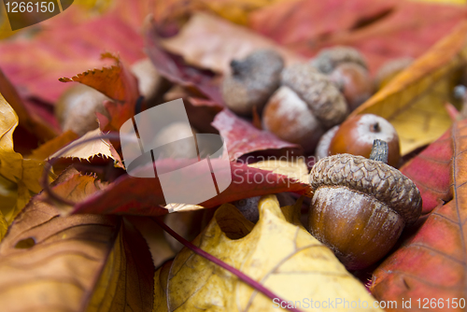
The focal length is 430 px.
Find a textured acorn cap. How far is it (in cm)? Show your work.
Position in the image: (370, 182)
Endpoints: (317, 163), (420, 201)
Size in pixels = √((420 - 317)² + (201 - 163)²) = 110 px
Physical size ≈ 1.7 cm
Distance = focal length × physical size / size in pixels = 430 × 1.7 / 110 = 6.6 cm
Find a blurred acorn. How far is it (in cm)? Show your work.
Position in the image: (291, 120)
Endpoints: (270, 98), (316, 144)
Size in pixels = √((316 - 270)² + (144 - 98)²) = 65 px
Physical size ≈ 1.5 cm
Distance = focal length × physical size / size in pixels = 430 × 1.5 / 65 = 9.9 cm
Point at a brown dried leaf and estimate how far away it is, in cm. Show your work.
Position in the image: (219, 42)
Endpoints: (163, 40), (302, 59)
Size in pixels = √((302 - 163)² + (59 - 40)²) = 140 px
Physical size ≈ 4.2 cm
Distance = focal length × physical size / size in pixels = 430 × 4.2 / 140 = 12.9 cm
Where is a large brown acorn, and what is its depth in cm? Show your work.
Position in the image: (360, 207)
Endpoints: (320, 160), (392, 246)
Size in pixels = √((392 - 320)² + (246 - 160)²) = 112 px
Physical size ≈ 1.8 cm
Distance = focal length × physical size / size in pixels = 430 × 1.8 / 112 = 6.9 cm
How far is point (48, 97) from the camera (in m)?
0.12
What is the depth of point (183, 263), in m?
0.07
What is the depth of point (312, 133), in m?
0.10
